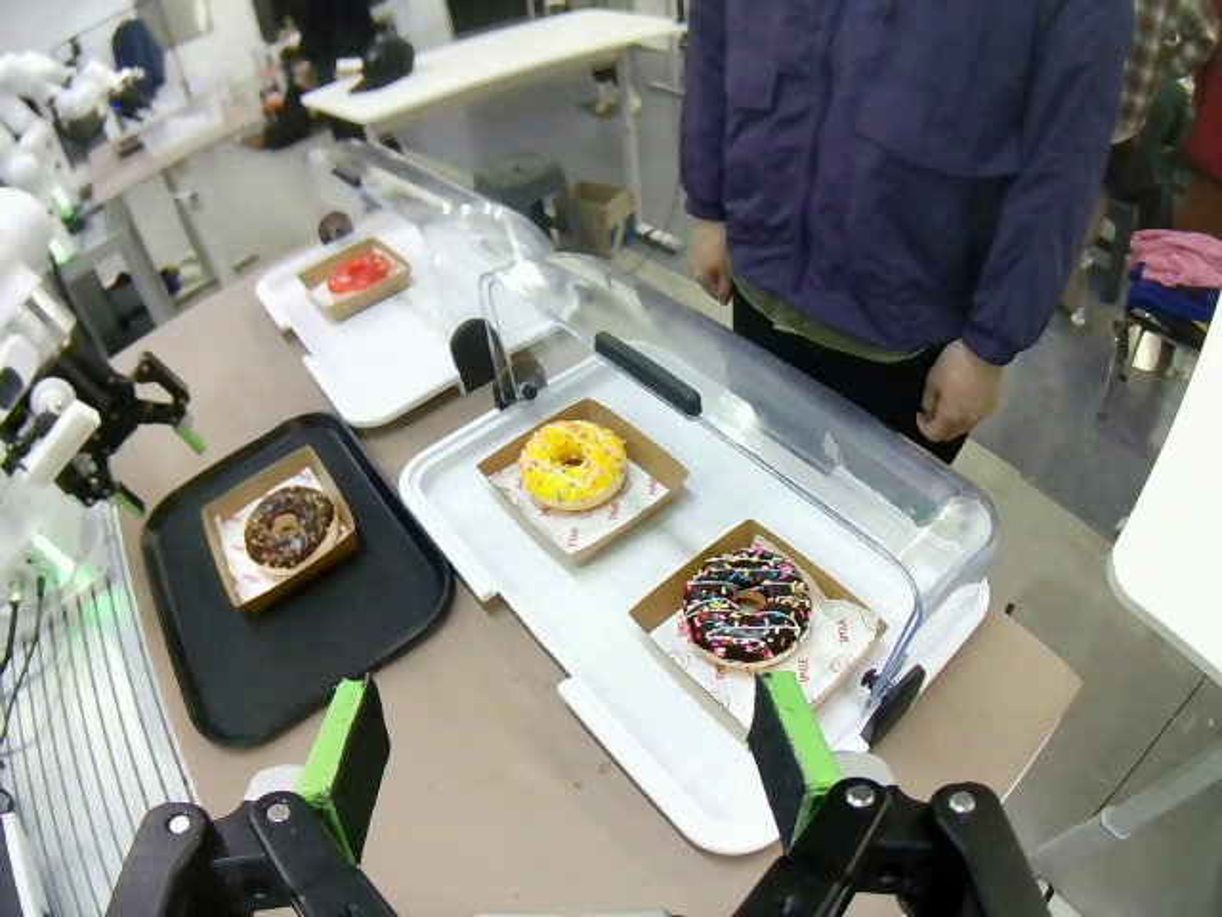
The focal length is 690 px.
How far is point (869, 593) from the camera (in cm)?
51.2
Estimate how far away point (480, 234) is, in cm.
60.6
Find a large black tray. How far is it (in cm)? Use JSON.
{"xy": [256, 673], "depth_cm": 51.7}
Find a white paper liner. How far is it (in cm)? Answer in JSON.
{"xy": [842, 631], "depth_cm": 47.9}
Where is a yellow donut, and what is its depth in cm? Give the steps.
Position in the image: (575, 463)
Endpoints: (523, 480), (625, 449)
Size in the image = √((625 − 523)² + (480 − 449)²) = 107 px
Real size ≈ 9.3 cm
Distance from the camera = focal length × real size / size in the image = 690 × 9.3 / 107 = 60.0 cm
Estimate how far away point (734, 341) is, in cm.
47.4
